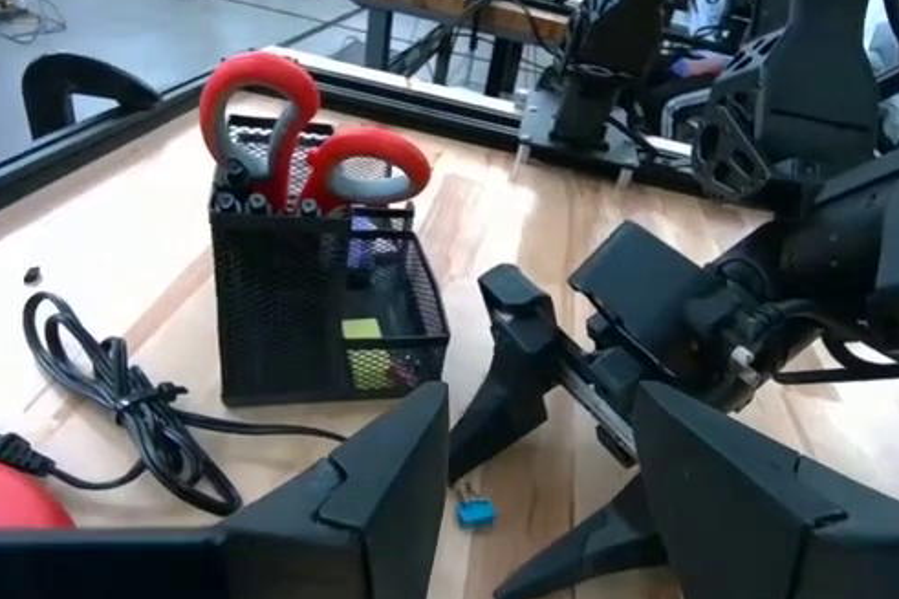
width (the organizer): 10.9 centimeters
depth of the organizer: 26.2 centimeters
